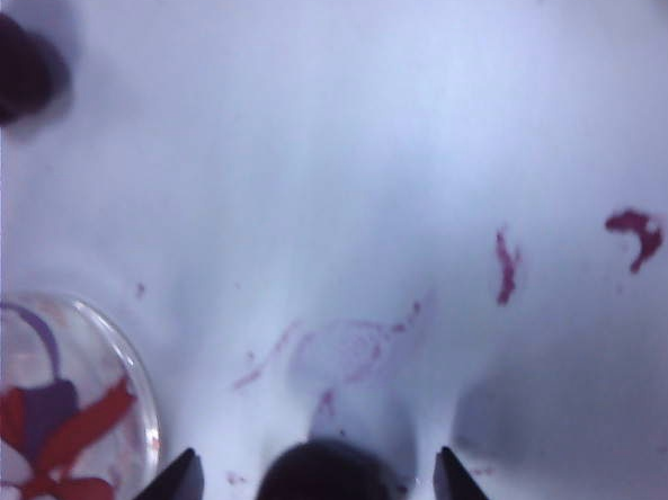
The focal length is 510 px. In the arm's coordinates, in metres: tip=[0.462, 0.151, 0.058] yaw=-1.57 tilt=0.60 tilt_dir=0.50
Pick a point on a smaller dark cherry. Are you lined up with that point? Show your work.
Smaller dark cherry: at (24, 69)
Going straight down, the gripper lands at: (360, 411)
Offset right in the image ≈ -0.084 m
Offset up in the image ≈ 0.079 m
Image right, in the arm's axes = (cos(yaw), sin(yaw)) = (cos(-1.57), sin(-1.57)) = (0.001, -1.000)
Image up, in the arm's axes = (-sin(yaw), cos(yaw)) = (1.000, 0.001)
Move = offset right × image right + offset up × image up = -0.084 × (0.001, -1.000) + 0.079 × (1.000, 0.001) = (0.079, 0.084) m
Target = tip + move = (0.462, 0.151) + (0.079, 0.084) = (0.541, 0.235) m
Length of the move = √(0.079² + 0.084²) = 0.115 m
Lined up (within 0.02 m)? 0.115 ≥ 0.02, so no
